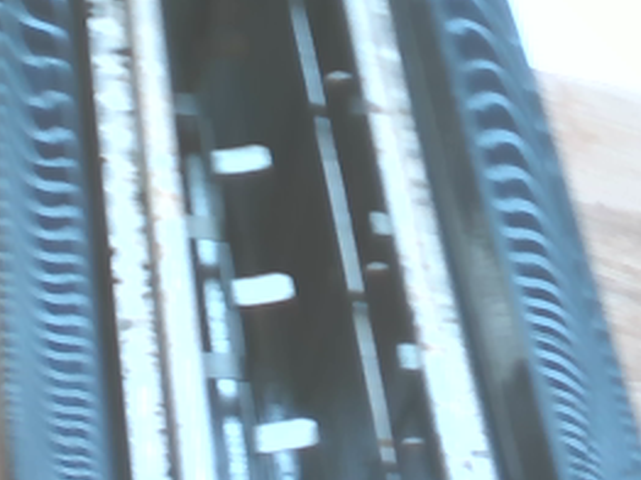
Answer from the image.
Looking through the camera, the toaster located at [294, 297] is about 24.4 centimeters away.
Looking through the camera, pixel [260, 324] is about 24.3 centimeters away.
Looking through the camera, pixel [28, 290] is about 19.3 centimeters away.
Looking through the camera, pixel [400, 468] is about 20.9 centimeters away.
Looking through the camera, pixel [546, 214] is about 21.2 centimeters away.
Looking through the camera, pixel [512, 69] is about 22.4 centimeters away.
